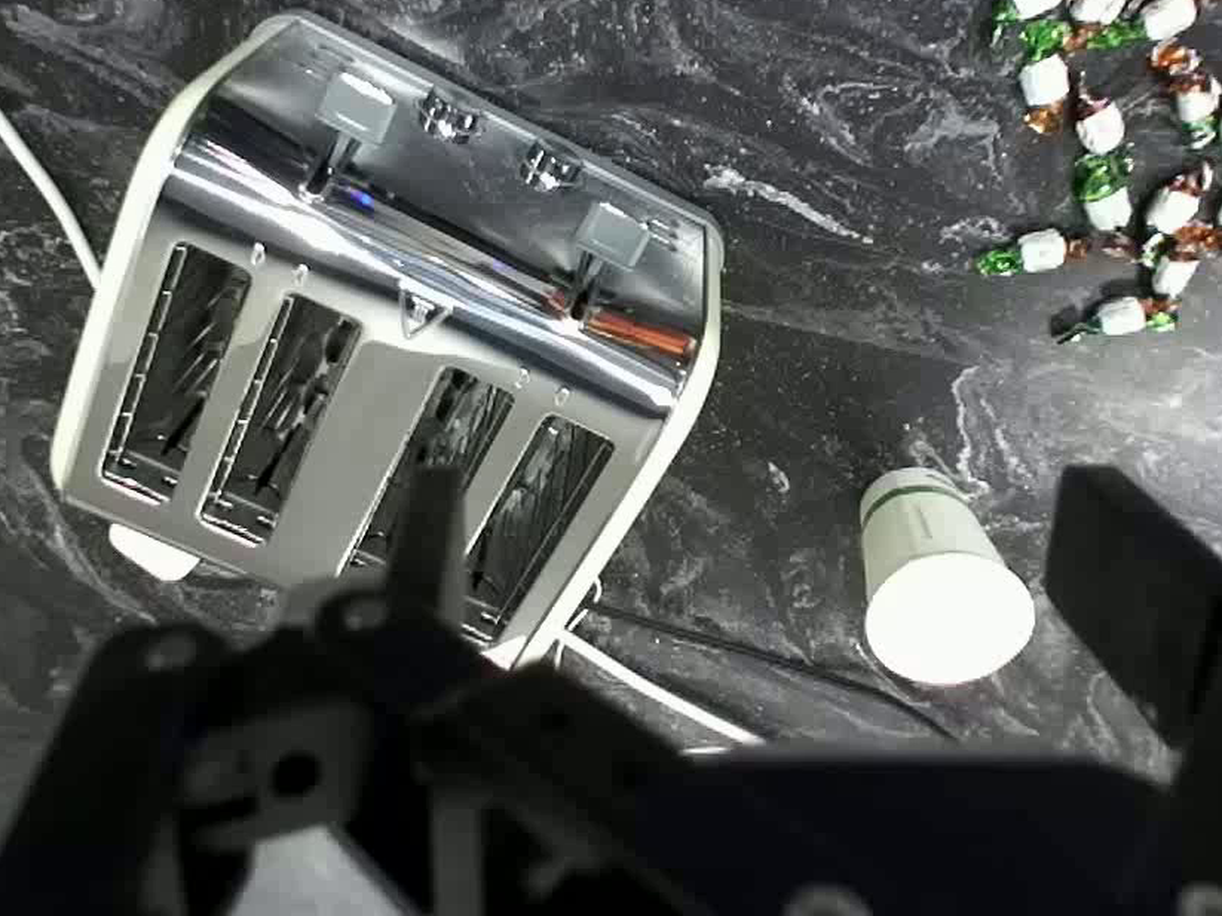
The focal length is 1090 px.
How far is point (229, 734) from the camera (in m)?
0.107
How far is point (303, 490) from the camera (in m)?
0.503
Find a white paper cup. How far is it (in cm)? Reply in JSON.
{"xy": [952, 609], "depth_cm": 58.7}
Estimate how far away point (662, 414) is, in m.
0.468
